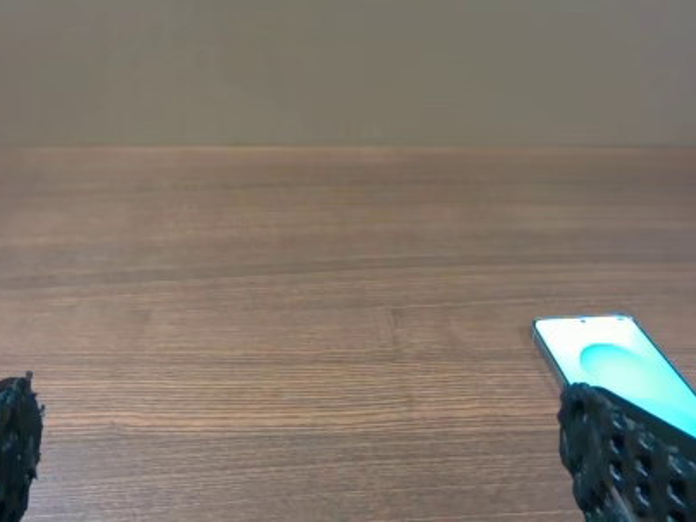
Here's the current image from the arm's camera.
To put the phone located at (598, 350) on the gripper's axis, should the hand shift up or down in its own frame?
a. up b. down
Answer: b. down
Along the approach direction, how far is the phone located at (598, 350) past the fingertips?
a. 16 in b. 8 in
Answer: b. 8 in
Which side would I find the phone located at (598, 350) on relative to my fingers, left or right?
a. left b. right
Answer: b. right
